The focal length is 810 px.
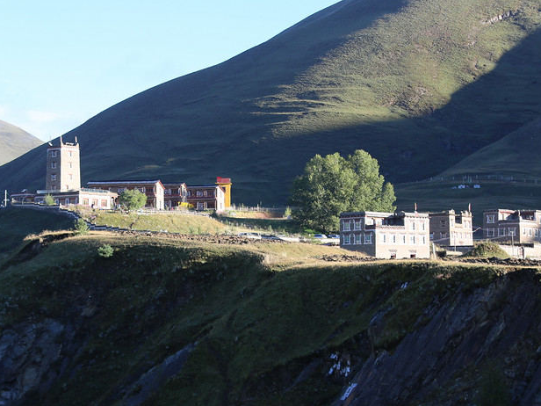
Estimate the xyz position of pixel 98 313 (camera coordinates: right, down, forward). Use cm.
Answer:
(-1292, 831, 5988)

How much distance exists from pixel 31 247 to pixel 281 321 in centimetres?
3499

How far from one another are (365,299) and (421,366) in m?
9.63

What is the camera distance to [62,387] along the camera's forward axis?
178 feet

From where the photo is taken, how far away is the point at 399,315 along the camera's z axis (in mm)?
39312

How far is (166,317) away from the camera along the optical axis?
188 feet

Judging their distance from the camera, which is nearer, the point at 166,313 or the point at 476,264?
the point at 476,264

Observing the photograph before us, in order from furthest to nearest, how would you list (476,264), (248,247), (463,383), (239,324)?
(248,247) > (239,324) > (476,264) > (463,383)

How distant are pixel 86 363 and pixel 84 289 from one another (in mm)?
7998

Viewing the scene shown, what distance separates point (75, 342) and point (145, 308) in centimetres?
567

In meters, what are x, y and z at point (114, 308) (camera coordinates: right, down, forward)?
(-11.70, 7.96, 59.78)

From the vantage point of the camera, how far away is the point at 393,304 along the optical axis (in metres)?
41.0

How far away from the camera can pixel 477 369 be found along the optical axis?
3365 centimetres

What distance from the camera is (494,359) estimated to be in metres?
33.4

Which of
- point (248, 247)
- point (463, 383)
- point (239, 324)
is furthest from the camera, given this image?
point (248, 247)

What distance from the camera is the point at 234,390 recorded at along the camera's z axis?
144 feet

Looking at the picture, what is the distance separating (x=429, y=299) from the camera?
38.8 meters

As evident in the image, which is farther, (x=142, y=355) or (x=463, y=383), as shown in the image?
(x=142, y=355)

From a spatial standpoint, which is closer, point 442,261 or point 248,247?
point 442,261

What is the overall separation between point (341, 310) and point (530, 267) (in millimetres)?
12987

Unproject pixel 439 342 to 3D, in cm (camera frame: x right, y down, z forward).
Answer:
(748, 619, 3617)

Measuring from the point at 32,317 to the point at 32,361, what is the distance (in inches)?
153

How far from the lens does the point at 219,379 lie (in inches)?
1797
